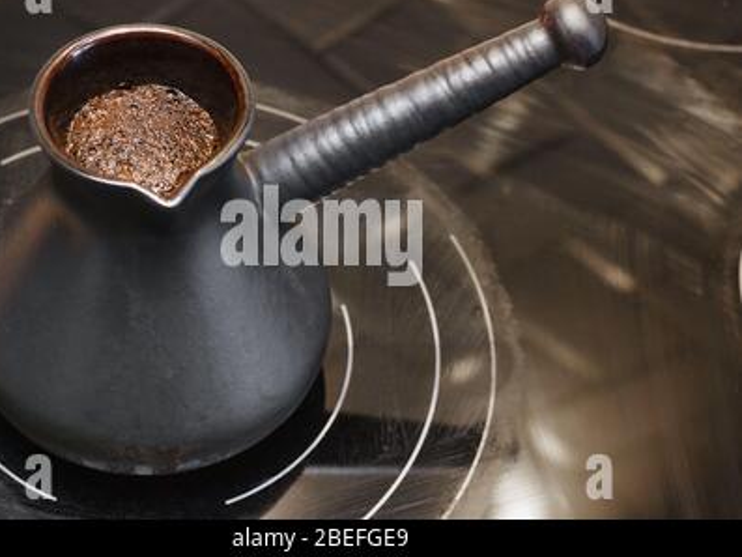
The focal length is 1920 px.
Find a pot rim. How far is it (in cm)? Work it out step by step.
Location: (133, 32)
Edge pixels: (30, 96), (253, 109)
Size in pixels = sqrt((253 - 30)^2 + (109 - 96)^2) = 223 px
True size ≈ 5.9 cm
Distance from the camera = focal length * true size / size in pixels = 1920 * 5.9 / 223 = 50.8 cm
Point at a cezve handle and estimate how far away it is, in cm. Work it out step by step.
Location: (428, 101)
Edge pixels: (256, 184), (604, 19)
Size in pixels = sqrt((604 - 256)^2 + (184 - 19)^2) = 385 px
True size ≈ 10.6 cm
Distance from the camera = focal length * true size / size in pixels = 1920 * 10.6 / 385 = 52.9 cm
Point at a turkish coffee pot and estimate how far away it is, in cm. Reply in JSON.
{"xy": [157, 273], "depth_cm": 50.8}
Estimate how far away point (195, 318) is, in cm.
51.7
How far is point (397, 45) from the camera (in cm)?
70.7
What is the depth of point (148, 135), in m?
0.523
